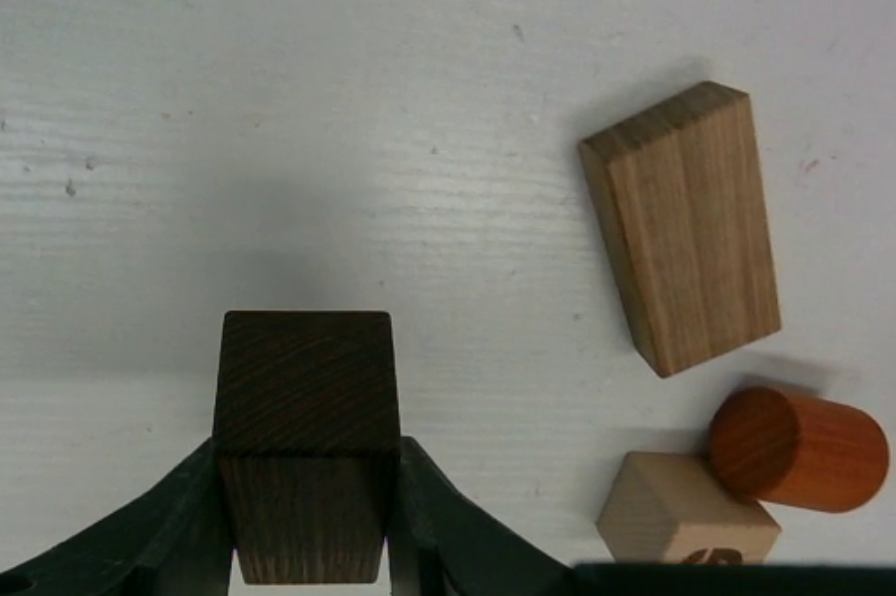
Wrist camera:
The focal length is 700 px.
Input: Compare the depth of the small dark brown wooden cube and the tan wooden bar; which is closer to the camera?
Output: the small dark brown wooden cube
Input: Do you know how wide the small dark brown wooden cube is?
Output: 3.1 centimeters
Input: Estimate the distance that separates the short reddish-brown wooden cylinder at column 799, row 451 and the tan wooden bar at column 683, row 228.
Output: 6.6 centimeters
